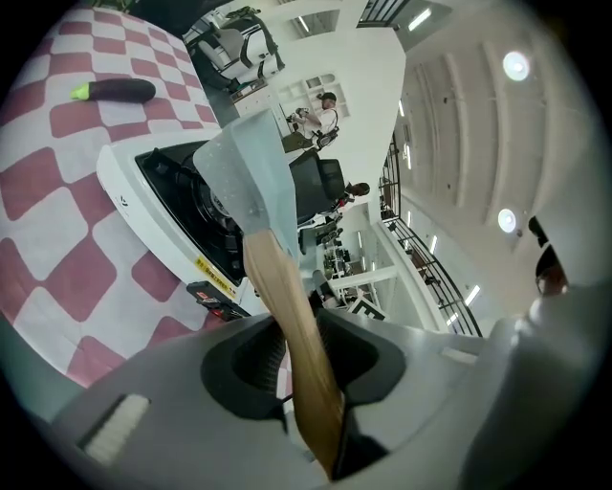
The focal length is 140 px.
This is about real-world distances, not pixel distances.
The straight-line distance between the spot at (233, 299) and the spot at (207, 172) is 165 mm.
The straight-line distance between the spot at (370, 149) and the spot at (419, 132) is 5413 mm.
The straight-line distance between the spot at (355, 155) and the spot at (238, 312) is 3582 mm.
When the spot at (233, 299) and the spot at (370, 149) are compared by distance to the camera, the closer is the spot at (233, 299).
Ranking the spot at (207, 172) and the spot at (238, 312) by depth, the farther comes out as the spot at (238, 312).
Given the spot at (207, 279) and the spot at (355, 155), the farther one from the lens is the spot at (355, 155).
